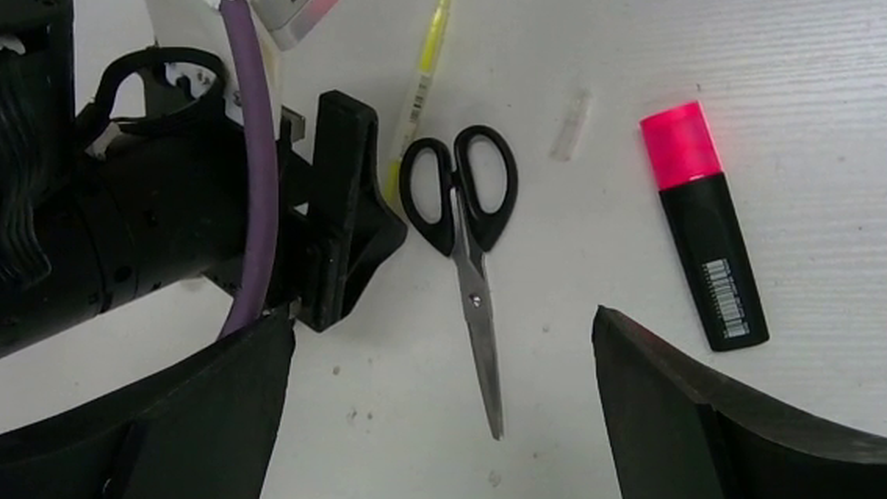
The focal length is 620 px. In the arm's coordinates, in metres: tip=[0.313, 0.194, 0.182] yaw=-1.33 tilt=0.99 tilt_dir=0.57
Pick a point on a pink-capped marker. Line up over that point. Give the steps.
Pink-capped marker: pixel (698, 205)
Spot straight below the gripper: (598, 297)
Gap right in the picture ≈ 0.047 m
Gap up in the picture ≈ 0.039 m
Picture right, in the arm's axes = (cos(yaw), sin(yaw)) = (cos(-1.33), sin(-1.33)) = (0.238, -0.971)
Picture up, in the arm's axes = (-sin(yaw), cos(yaw)) = (0.971, 0.238)
Move = gap right × picture right + gap up × picture up = 0.047 × (0.238, -0.971) + 0.039 × (0.971, 0.238) = (0.049, -0.036) m
New position = tip + move = (0.313, 0.194) + (0.049, -0.036) = (0.362, 0.158) m
Length of the move = √(0.049² + (-0.036)²) = 0.061 m
Lined up before moving (within 0.02 m)? 0.061 ≥ 0.02, so no
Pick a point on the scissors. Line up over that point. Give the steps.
Scissors: pixel (465, 232)
Spot straight below the gripper: (598, 297)
Gap right in the picture ≈ -0.066 m
Gap up in the picture ≈ 0.033 m
Picture right, in the arm's axes = (cos(yaw), sin(yaw)) = (cos(-1.33), sin(-1.33)) = (0.238, -0.971)
Picture up, in the arm's axes = (-sin(yaw), cos(yaw)) = (0.971, 0.238)
Move = gap right × picture right + gap up × picture up = -0.066 × (0.238, -0.971) + 0.033 × (0.971, 0.238) = (0.016, 0.072) m
New position = tip + move = (0.313, 0.194) + (0.016, 0.072) = (0.329, 0.266) m
Length of the move = √(0.016² + 0.072²) = 0.074 m
Lined up before moving (within 0.02 m)? 0.074 ≥ 0.02, so no
